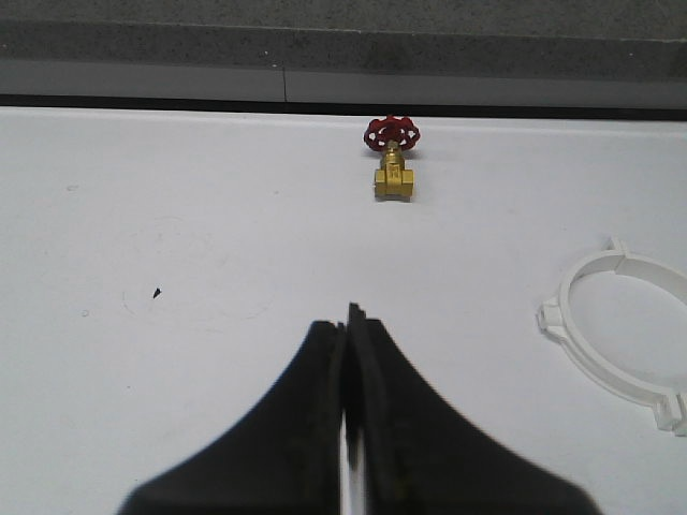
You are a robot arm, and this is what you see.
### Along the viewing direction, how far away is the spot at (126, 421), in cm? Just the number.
34.3

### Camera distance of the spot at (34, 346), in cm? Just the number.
37.6

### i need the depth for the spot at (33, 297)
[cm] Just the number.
40.1

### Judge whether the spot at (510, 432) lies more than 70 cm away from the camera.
No

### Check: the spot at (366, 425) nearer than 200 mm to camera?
Yes

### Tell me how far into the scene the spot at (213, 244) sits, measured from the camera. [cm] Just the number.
43.9

